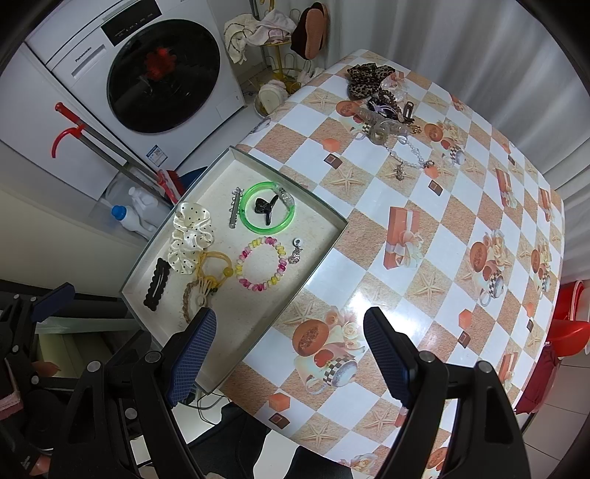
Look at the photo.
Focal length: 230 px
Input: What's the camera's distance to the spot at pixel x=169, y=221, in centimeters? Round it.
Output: ~30 centimeters
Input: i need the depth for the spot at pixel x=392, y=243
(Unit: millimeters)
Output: ~296 millimeters
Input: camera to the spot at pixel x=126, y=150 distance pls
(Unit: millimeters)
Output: ~674 millimeters
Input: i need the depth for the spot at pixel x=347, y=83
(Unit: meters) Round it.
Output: ~0.37 meters
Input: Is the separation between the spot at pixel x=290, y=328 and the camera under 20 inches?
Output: Yes
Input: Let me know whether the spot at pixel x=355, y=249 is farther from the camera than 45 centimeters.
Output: No
